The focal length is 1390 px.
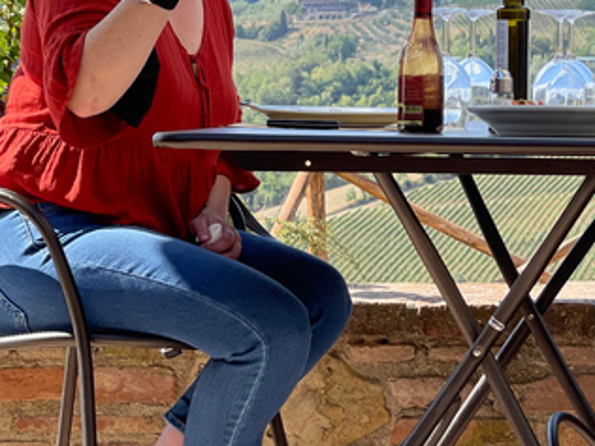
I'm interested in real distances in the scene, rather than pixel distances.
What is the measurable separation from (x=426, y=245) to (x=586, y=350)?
743mm

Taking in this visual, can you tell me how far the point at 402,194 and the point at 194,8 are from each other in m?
0.61

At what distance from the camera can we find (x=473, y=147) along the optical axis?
5.73 feet

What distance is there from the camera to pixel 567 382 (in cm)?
242

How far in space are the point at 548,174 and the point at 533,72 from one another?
0.46 meters

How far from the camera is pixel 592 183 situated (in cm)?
189

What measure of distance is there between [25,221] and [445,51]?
73cm

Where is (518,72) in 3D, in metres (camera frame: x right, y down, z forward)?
(0.37, -0.26, 2.32)

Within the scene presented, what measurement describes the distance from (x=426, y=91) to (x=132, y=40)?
436 mm

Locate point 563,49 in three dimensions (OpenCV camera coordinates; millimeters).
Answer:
(431, -281, 2216)

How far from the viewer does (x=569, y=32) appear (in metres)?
2.21

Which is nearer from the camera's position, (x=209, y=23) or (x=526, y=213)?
(x=209, y=23)

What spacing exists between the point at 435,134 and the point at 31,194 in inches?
29.9

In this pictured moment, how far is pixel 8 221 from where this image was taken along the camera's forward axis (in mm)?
2322

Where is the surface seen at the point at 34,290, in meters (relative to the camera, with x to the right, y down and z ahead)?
(-0.40, 0.10, 2.22)

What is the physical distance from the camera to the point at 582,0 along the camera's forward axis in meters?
2.28

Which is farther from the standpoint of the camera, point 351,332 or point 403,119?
point 351,332

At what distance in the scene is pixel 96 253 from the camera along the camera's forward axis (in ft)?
7.13

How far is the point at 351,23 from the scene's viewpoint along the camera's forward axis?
1476 cm

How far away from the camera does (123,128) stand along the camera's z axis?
7.32 feet

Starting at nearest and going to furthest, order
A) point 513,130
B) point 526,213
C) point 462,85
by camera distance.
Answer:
point 513,130
point 462,85
point 526,213

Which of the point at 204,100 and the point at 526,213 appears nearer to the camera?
the point at 204,100

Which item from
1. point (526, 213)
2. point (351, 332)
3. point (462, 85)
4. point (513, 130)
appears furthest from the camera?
point (526, 213)
